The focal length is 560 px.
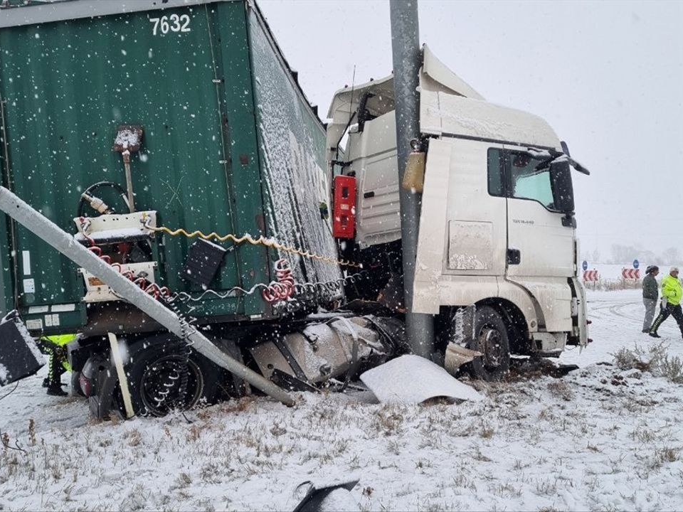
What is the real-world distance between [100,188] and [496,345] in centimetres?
437

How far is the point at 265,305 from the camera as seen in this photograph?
15.0 feet

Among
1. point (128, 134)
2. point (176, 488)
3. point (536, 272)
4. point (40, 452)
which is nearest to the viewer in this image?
point (176, 488)

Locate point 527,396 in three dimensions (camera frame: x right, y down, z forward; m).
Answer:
(1.78, 1.35, 5.37)

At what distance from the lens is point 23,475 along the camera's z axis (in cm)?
329

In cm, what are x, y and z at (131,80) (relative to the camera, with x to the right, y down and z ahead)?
(-173, -145, 456)

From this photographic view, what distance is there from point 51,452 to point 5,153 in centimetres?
244

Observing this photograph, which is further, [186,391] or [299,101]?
[299,101]

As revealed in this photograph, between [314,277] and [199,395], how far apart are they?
168 centimetres

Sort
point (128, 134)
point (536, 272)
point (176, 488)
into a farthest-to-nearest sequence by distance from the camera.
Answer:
point (536, 272) > point (128, 134) > point (176, 488)

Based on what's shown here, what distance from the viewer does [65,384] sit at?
22.6 ft

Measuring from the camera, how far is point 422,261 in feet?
18.8

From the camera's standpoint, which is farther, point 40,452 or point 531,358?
point 531,358

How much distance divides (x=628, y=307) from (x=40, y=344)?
67.2 ft

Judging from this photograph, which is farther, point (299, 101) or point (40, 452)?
point (299, 101)

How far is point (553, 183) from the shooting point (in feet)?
21.3

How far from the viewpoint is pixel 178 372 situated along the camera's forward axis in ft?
15.6

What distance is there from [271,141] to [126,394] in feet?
8.09

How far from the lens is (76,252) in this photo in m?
3.99

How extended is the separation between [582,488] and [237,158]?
3344mm

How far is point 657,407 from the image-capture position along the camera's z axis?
5.06 m

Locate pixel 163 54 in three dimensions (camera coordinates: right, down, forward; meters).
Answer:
(-1.47, -1.66, 4.57)

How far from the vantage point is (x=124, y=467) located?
3424 millimetres
